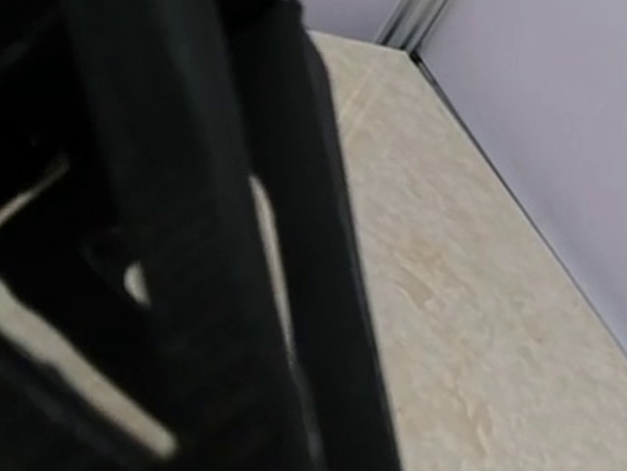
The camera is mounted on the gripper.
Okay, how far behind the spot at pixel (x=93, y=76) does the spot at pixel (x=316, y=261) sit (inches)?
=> Just about 2 inches.
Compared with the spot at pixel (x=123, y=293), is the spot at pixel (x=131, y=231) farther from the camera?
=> No.
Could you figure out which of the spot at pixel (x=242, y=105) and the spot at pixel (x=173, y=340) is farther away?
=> The spot at pixel (x=242, y=105) is farther.
